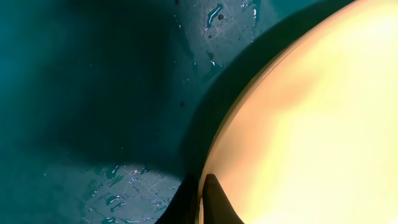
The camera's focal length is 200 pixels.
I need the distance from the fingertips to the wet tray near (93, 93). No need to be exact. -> 6 cm.
